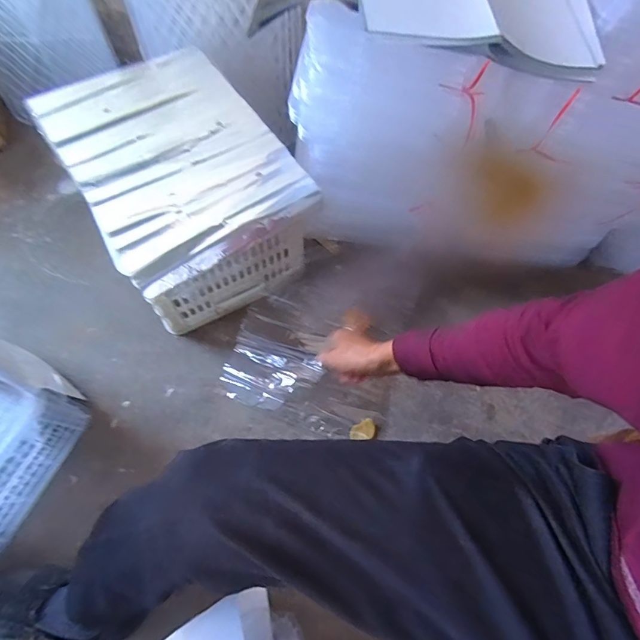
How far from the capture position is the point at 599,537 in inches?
14.19

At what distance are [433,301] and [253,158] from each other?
19.60 inches

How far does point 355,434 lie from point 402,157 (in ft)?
1.75

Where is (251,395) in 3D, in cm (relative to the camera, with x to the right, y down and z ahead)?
(-14.2, 15.5, 83.5)

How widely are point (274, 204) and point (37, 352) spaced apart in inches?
23.33

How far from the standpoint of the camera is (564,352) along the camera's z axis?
369mm

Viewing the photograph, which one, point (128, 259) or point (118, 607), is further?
point (128, 259)

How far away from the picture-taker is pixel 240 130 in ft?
2.54

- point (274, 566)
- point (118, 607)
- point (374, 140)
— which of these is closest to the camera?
point (274, 566)

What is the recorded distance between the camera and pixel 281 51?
90.9 cm

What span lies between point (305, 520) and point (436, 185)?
640mm

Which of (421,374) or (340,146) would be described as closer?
(421,374)

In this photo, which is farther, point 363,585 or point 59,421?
point 59,421

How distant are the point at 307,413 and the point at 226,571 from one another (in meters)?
0.43

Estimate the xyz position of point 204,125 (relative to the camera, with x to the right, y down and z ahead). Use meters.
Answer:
(-0.220, -0.372, 0.773)

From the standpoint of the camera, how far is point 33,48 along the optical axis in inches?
36.60

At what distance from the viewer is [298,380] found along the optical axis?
82.4 centimetres

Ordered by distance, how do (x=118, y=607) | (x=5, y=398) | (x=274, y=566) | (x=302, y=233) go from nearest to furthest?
(x=274, y=566), (x=118, y=607), (x=5, y=398), (x=302, y=233)

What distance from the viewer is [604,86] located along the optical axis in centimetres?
54.3

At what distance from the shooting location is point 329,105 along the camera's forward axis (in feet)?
2.17

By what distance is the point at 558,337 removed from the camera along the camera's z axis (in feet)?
1.23

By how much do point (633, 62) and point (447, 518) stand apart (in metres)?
0.60

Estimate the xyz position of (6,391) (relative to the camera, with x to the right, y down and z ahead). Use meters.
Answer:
(-0.455, 0.104, 0.585)
